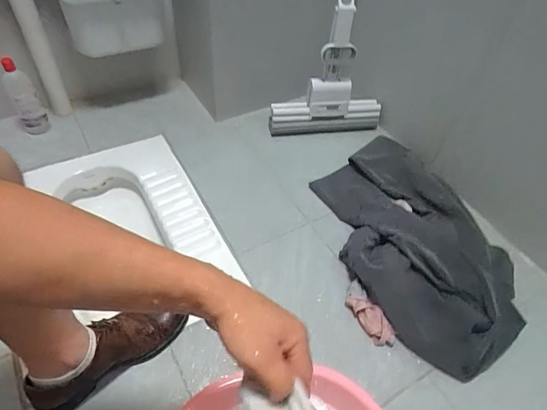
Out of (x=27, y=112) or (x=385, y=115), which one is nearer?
(x=27, y=112)

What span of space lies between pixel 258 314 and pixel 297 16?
82.9 centimetres

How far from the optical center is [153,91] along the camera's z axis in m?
1.220

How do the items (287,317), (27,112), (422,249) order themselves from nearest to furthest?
(287,317)
(422,249)
(27,112)

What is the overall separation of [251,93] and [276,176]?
0.519 meters

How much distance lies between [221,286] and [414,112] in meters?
1.046

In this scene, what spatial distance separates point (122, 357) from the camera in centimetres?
63.8

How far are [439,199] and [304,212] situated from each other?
335 millimetres

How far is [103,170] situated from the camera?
102.2cm

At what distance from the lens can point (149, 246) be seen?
32.2 centimetres

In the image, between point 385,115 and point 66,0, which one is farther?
point 385,115

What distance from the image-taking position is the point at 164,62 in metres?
1.207

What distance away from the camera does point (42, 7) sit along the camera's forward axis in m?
0.884

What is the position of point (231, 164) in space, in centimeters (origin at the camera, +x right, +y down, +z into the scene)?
(-12.1, -11.8, 108.9)

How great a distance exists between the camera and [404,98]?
1160mm

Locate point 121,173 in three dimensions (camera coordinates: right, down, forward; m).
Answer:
(-0.413, -0.085, 1.019)

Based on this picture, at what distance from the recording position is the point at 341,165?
1.034m

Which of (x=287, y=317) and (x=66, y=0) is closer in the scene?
(x=287, y=317)

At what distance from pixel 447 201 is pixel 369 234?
0.786 feet

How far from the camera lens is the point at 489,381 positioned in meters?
0.688

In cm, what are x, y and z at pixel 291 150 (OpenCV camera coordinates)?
(5.2, -15.8, 108.1)

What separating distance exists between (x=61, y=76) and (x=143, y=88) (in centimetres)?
23.9

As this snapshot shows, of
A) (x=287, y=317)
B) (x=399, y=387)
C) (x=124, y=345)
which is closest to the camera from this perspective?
(x=287, y=317)
